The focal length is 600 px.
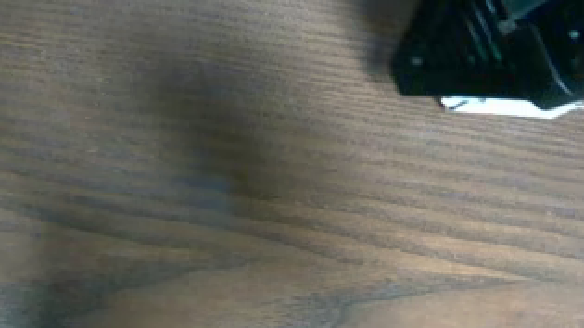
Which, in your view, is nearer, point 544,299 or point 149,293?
point 149,293

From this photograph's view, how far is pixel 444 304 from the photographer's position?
9.58 inches

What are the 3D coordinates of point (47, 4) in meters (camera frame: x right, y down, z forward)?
(-0.100, -0.065, 0.234)

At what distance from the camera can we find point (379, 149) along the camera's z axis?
25.5cm

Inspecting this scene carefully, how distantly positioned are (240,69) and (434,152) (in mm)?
87

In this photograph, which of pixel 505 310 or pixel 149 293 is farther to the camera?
pixel 505 310

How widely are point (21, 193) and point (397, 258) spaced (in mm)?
146

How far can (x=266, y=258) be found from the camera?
0.230 metres

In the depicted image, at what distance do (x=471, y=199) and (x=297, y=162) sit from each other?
0.241ft

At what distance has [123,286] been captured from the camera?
21.2 cm

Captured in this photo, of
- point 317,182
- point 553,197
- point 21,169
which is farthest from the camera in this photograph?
point 553,197

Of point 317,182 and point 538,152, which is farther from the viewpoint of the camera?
point 538,152

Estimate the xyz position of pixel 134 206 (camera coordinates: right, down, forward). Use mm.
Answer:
(-60, 16, 221)

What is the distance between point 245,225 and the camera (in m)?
0.231

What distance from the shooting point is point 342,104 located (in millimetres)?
256

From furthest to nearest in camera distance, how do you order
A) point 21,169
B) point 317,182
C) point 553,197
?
point 553,197, point 317,182, point 21,169

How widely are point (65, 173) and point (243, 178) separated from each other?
0.068 m

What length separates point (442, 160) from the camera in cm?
26.1

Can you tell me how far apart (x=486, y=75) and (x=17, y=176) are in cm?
16.3

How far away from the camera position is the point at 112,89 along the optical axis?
0.232 m

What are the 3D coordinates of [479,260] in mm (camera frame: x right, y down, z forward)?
(72, 38, 253)

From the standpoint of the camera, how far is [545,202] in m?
0.268

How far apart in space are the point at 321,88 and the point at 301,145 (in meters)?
0.027
